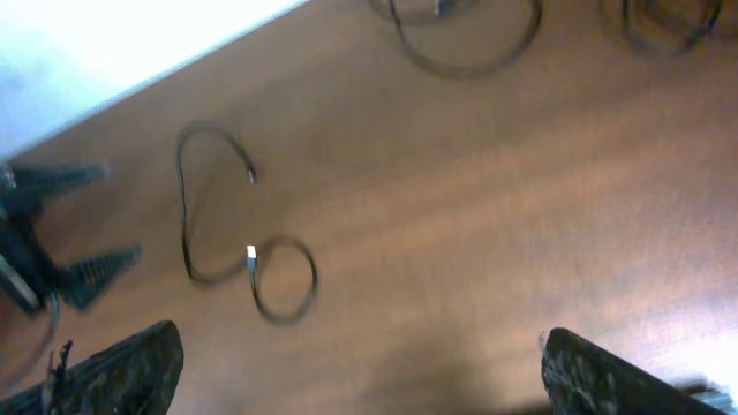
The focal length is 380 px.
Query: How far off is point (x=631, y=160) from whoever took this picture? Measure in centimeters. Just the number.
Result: 43.9
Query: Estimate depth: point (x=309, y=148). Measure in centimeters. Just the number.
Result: 59.6
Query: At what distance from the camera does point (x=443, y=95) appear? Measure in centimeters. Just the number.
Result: 54.5
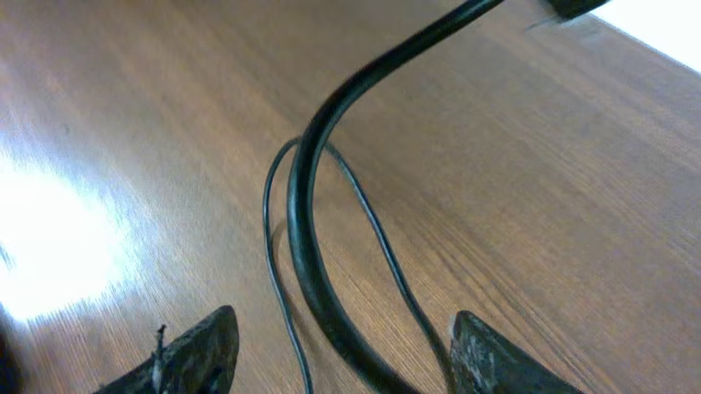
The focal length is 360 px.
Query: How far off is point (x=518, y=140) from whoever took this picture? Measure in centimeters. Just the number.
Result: 37.7
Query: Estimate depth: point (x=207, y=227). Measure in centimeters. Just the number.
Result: 32.9
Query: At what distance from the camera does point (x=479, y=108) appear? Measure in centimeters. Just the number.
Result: 39.8
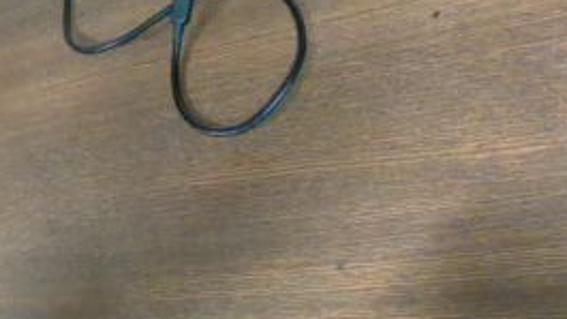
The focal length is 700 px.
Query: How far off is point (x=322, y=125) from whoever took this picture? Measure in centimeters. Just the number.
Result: 44.8
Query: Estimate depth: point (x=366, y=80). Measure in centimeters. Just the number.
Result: 44.4
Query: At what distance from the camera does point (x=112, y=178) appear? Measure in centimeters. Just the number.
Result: 50.5
